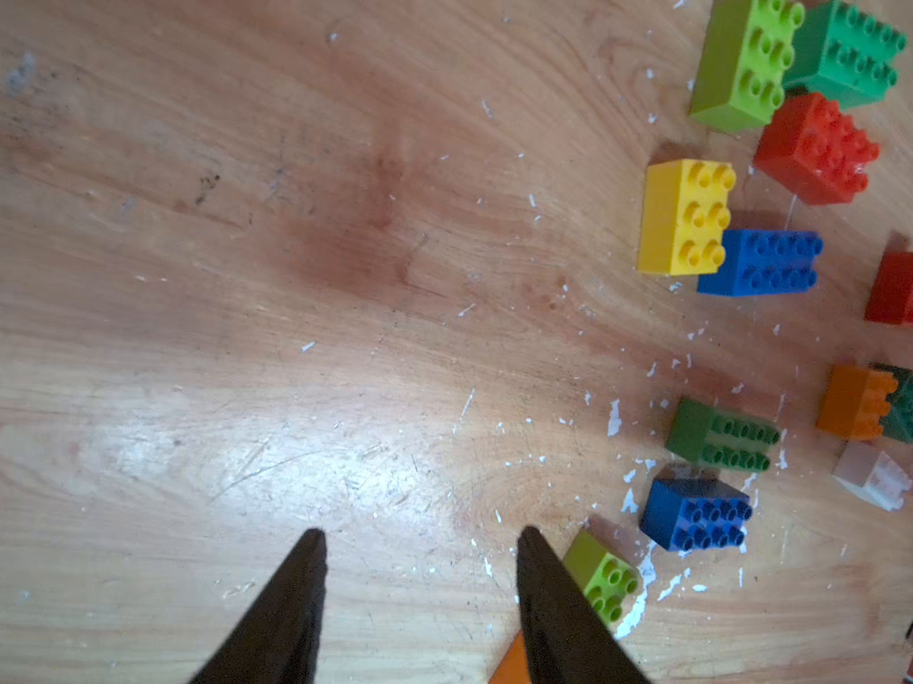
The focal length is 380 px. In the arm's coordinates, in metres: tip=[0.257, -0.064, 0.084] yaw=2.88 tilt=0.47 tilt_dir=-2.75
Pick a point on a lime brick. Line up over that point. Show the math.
Lime brick: pixel (602, 578)
Spot straight below the gripper: (356, 431)
Offset right in the picture ≈ 0.123 m
Offset up in the picture ≈ -0.090 m
Picture right, in the arm's axes = (cos(yaw), sin(yaw)) = (cos(2.88), sin(2.88)) = (-0.966, 0.259)
Picture up, in the arm's axes = (-sin(yaw), cos(yaw)) = (-0.259, -0.966)
Move = offset right × picture right + offset up × picture up = 0.123 × (-0.966, 0.259) + (-0.090) × (-0.259, -0.966) = (-0.096, 0.119) m
Target = tip + move = (0.257, -0.064) + (-0.096, 0.119) = (0.161, 0.055) m
Distance to move = √((-0.096)² + 0.119²) = 0.153 m
Lined up before the move (within 0.02 m)? 0.153 ≥ 0.02, so no
